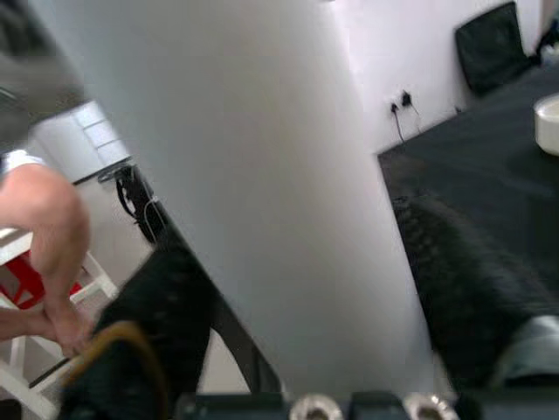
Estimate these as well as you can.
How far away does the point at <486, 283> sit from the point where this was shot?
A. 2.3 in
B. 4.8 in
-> A
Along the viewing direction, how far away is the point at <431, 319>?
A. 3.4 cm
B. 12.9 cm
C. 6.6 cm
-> C
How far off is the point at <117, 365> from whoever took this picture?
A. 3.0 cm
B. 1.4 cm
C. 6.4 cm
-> C
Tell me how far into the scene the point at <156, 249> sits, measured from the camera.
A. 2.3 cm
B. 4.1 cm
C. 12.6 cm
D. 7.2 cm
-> D
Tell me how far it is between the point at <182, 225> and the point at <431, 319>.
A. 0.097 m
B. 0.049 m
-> B
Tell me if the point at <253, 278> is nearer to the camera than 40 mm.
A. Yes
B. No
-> B
